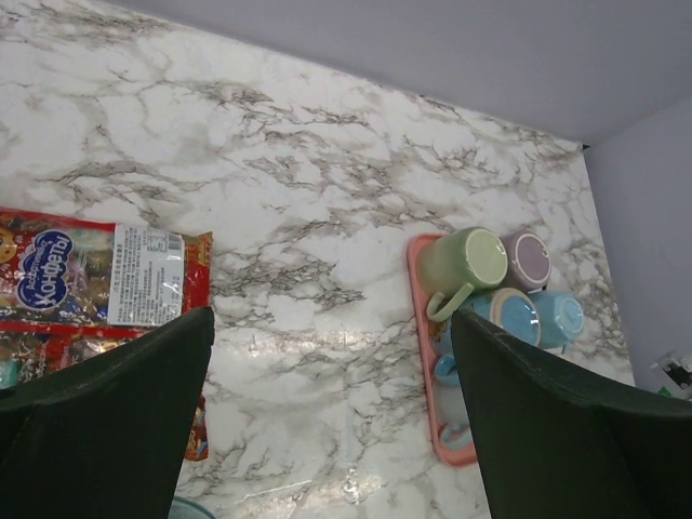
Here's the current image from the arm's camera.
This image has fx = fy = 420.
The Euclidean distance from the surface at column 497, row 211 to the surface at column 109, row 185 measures 558 millimetres.
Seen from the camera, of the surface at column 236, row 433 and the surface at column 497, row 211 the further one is the surface at column 497, row 211.
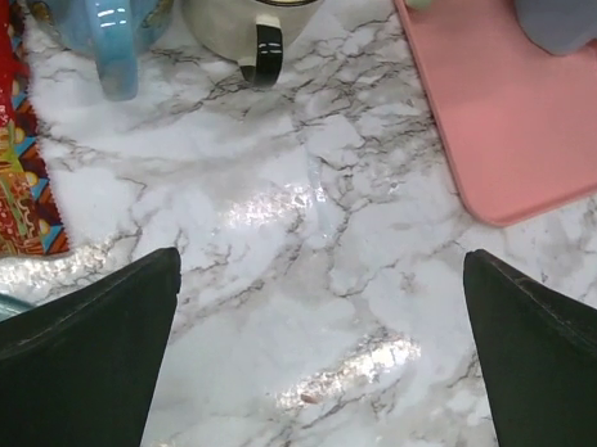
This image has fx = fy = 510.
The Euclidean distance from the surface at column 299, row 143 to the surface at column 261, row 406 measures 176 millimetres.
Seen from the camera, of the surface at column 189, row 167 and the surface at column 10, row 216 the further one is the surface at column 189, row 167.
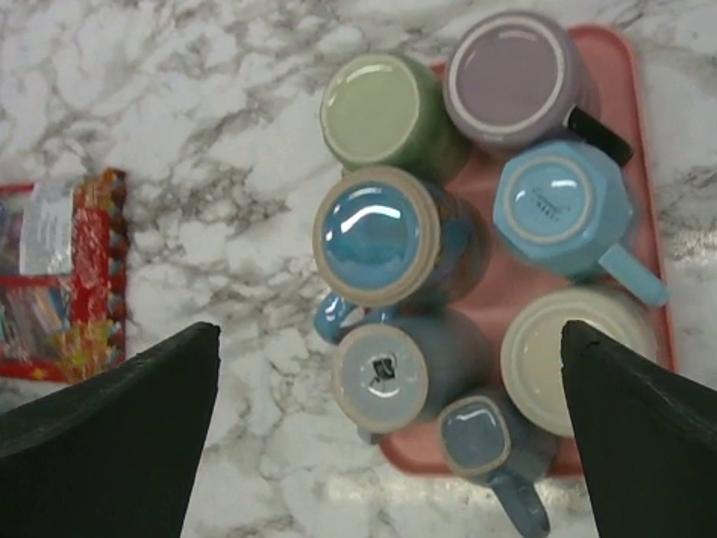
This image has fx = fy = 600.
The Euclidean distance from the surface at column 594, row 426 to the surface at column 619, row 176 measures 229 millimetres.
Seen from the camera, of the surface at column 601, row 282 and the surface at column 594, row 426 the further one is the surface at column 601, row 282.
